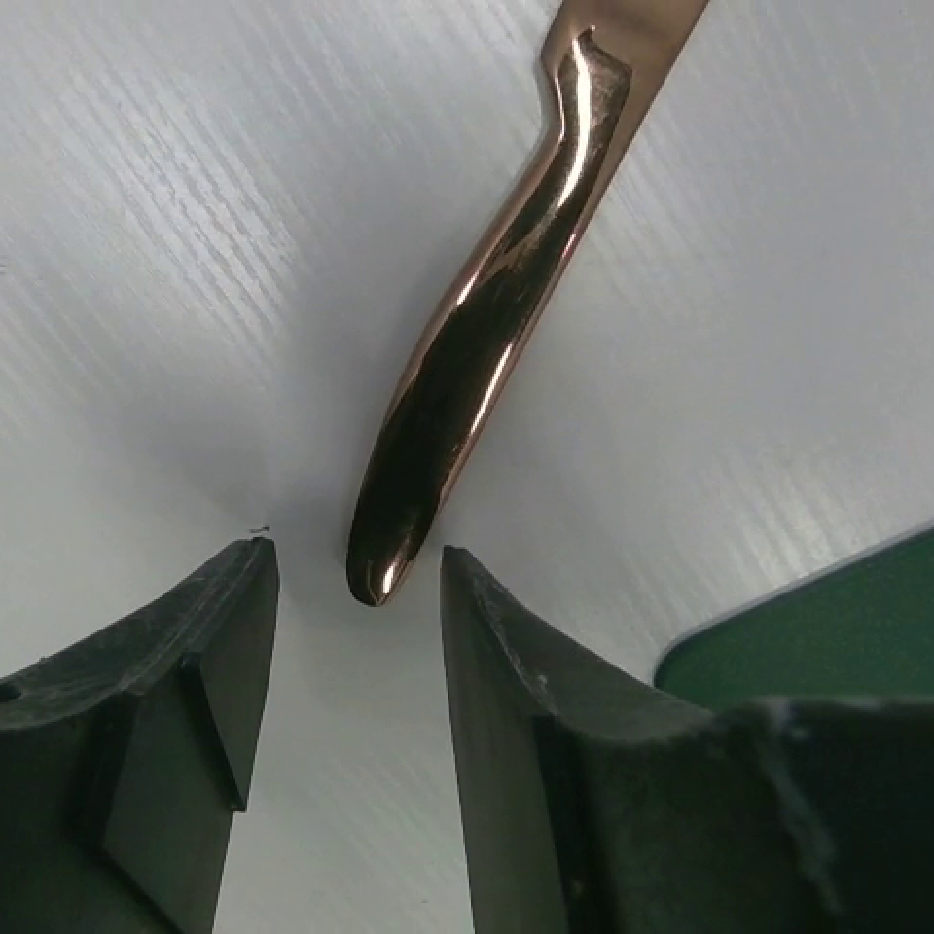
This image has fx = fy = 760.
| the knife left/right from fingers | right by 4 cm |
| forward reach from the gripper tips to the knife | 4 cm |
